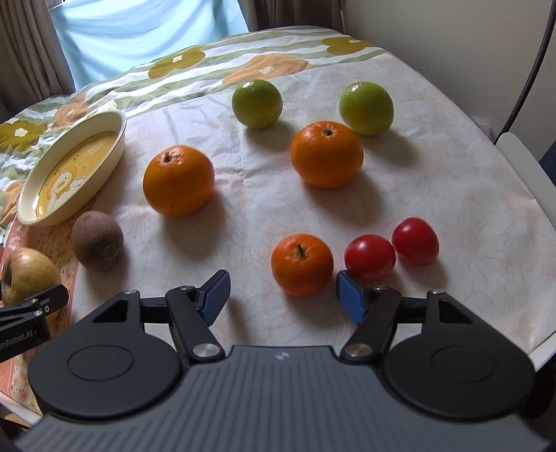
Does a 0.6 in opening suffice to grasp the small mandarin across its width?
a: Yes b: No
b
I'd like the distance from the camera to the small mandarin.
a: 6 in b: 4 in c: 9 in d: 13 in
a
